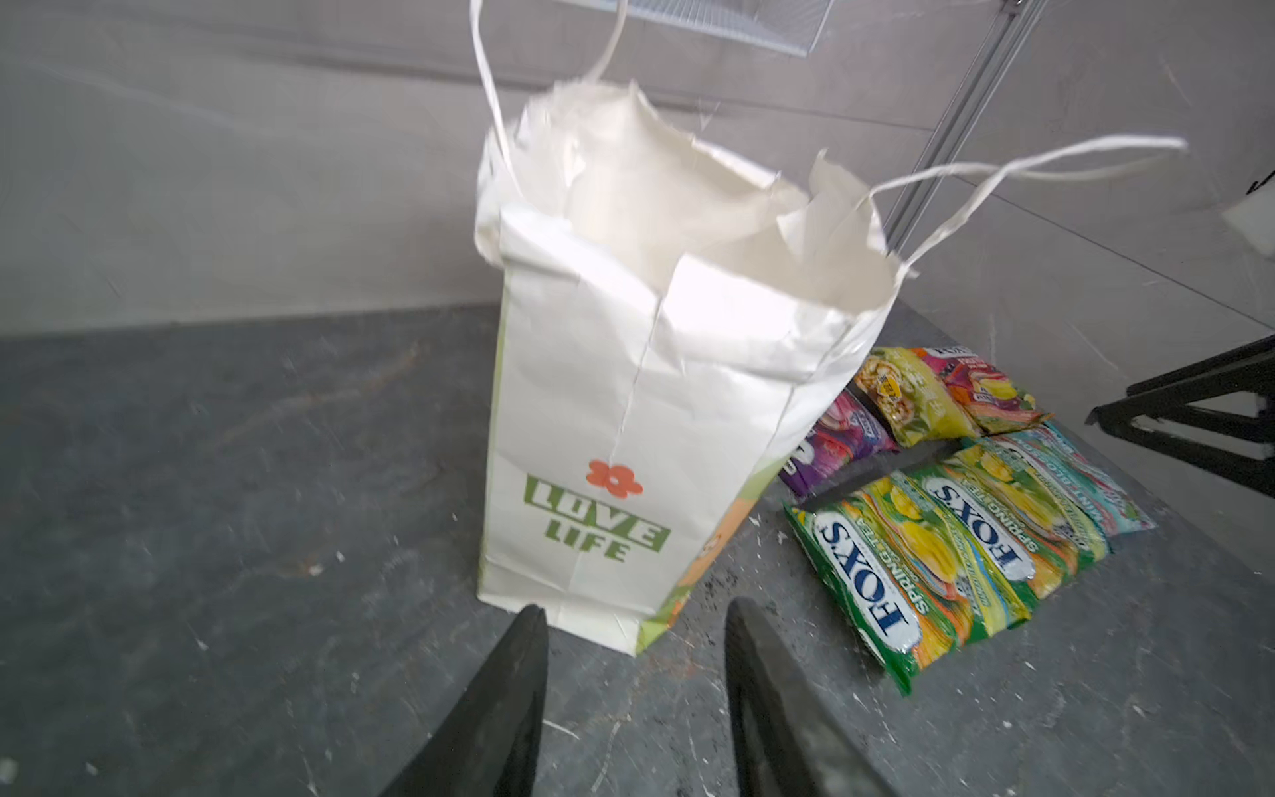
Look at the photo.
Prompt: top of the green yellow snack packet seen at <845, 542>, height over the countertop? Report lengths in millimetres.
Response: 38

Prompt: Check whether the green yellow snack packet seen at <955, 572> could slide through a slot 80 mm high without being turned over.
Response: yes

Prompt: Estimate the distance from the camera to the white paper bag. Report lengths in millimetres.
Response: 139

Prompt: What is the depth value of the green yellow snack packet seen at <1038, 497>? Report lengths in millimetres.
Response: 430

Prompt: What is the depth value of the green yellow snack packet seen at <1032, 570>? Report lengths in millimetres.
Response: 368

